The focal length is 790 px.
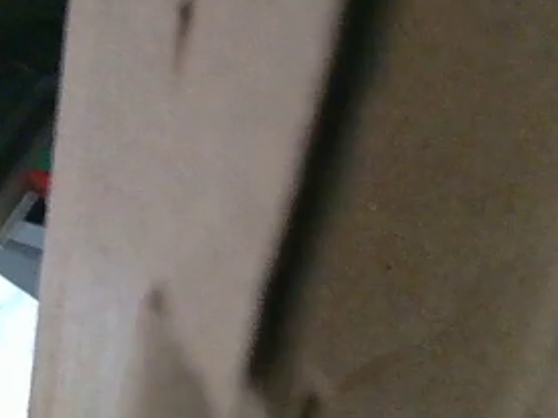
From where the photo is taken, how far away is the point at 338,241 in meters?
0.055

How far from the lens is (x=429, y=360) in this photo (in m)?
0.059

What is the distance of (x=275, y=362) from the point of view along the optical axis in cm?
5.8

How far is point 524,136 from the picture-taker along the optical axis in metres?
0.052

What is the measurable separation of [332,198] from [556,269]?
0.65 inches

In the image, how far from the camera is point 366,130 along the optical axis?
0.052m

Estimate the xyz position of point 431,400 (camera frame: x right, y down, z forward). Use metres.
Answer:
(0.011, 0.014, 0.061)

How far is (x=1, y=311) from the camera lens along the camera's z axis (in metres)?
0.334

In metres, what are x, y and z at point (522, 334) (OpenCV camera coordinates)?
(0.017, 0.009, 0.059)

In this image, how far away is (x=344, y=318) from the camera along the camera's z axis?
2.24 inches

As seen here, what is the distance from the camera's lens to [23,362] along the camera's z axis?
13.16 inches

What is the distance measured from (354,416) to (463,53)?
0.089ft

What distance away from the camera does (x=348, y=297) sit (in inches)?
2.22

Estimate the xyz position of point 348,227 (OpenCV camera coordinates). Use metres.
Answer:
(0.005, 0.001, 0.054)
